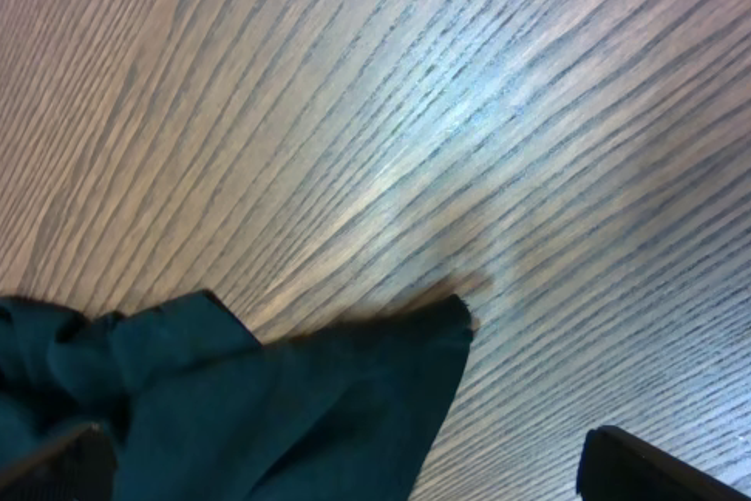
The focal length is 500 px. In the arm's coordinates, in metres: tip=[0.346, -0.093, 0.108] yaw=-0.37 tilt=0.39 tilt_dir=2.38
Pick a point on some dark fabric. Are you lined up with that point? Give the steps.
Dark fabric: pixel (280, 430)
Going straight down, the gripper lands at: (451, 278)
Offset right in the picture: about -0.070 m
Offset up in the picture: about -0.076 m
Picture right, in the arm's axes = (cos(yaw), sin(yaw)) = (cos(-0.37), sin(-0.37)) = (0.932, -0.362)
Picture up, in the arm's axes = (-sin(yaw), cos(yaw)) = (0.362, 0.932)
Move = offset right * picture right + offset up * picture up = -0.070 * (0.932, -0.362) + (-0.076) * (0.362, 0.932) = (-0.093, -0.045) m
Goal = tip + move = (0.346, -0.093) + (-0.093, -0.045) = (0.253, -0.138) m
Length of the move = sqrt((-0.093)^2 + (-0.045)^2) = 0.103 m
Lined up (within 0.02 m)? 0.103 >= 0.02, so no
